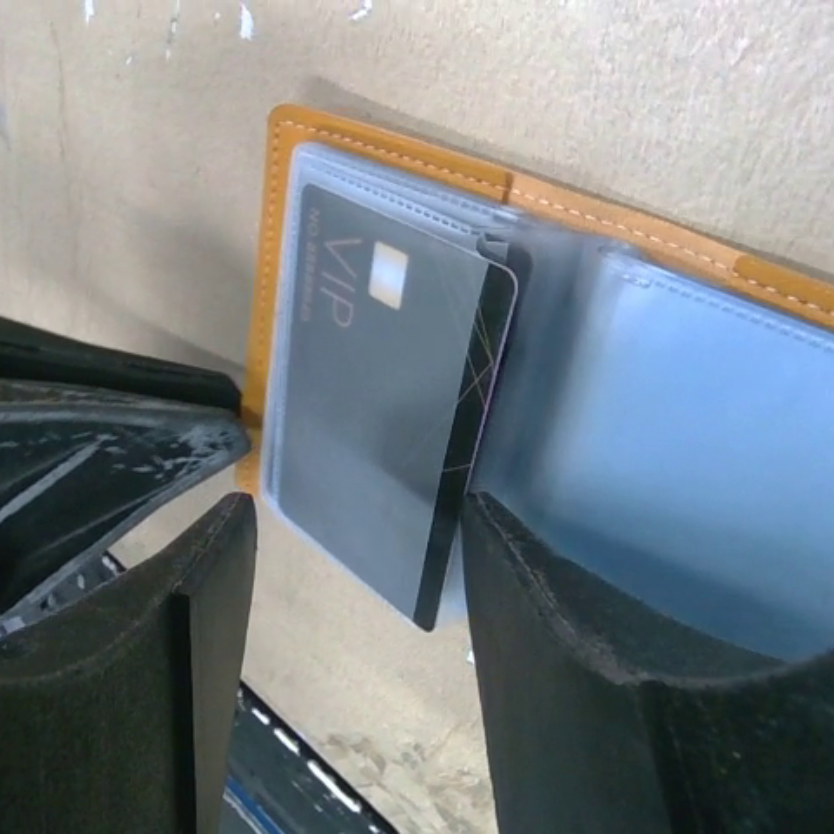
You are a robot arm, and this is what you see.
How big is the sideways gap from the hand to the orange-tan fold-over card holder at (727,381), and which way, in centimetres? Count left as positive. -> -5.5
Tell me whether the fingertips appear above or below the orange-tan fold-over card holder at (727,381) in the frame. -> below
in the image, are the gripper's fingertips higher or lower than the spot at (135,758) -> higher
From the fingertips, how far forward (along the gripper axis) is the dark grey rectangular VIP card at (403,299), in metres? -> 0.027
